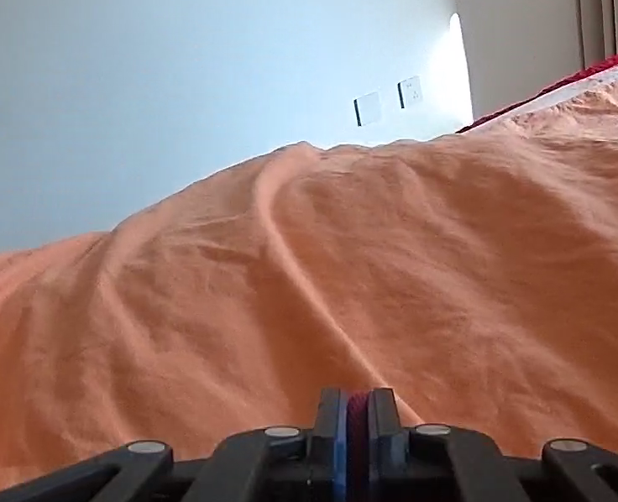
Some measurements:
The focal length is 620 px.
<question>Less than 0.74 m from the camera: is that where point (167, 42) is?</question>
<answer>No.</answer>
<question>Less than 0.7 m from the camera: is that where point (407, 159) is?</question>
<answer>Yes.</answer>
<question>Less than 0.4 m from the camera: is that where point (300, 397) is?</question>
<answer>Yes.</answer>
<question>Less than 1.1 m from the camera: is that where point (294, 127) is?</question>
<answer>No.</answer>
